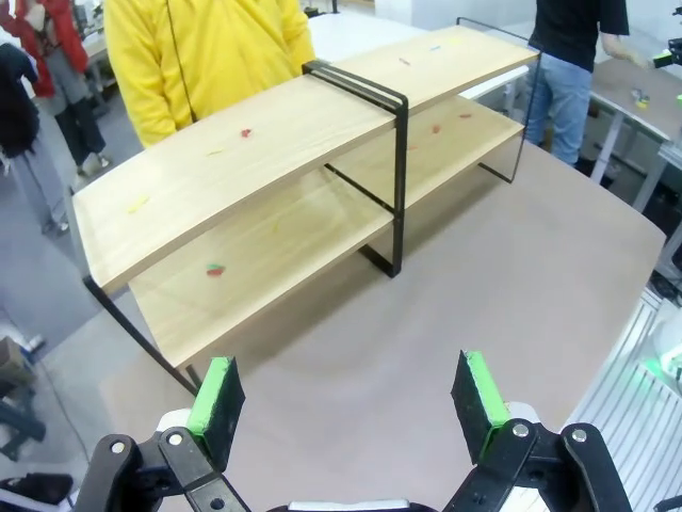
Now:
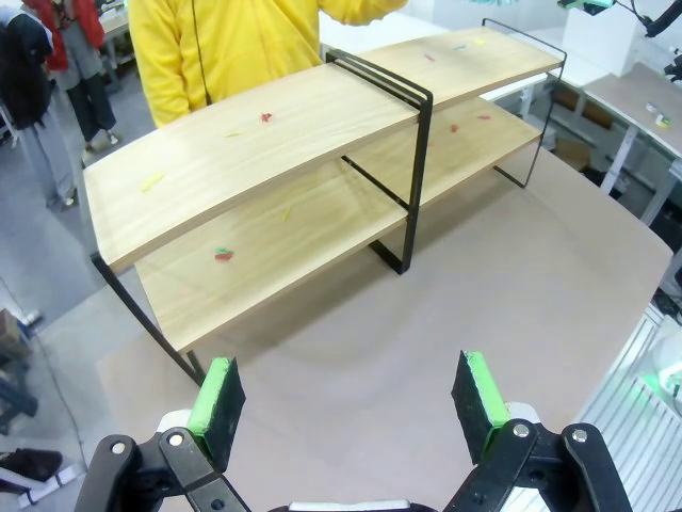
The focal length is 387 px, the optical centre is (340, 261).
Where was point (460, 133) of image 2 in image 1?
[443, 134]
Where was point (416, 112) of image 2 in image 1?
[392, 117]
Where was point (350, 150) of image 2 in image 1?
[330, 159]
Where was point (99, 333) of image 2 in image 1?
[102, 355]
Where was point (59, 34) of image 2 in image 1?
[43, 61]
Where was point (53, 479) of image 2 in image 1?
[65, 502]
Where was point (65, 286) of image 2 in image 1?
[65, 311]
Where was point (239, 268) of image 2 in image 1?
[231, 282]
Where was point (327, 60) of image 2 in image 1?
[304, 71]
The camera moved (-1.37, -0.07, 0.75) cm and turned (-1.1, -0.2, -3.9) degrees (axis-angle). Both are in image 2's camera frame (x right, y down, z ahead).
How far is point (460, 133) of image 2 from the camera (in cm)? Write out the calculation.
Same point in image 1: (443, 134)
Lens distortion: too large to triangulate
Estimated depth ≈ 72.2 cm
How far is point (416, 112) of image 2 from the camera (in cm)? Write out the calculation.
Same point in image 1: (392, 117)
Lens distortion: too large to triangulate
Estimated depth ≈ 45.0 cm
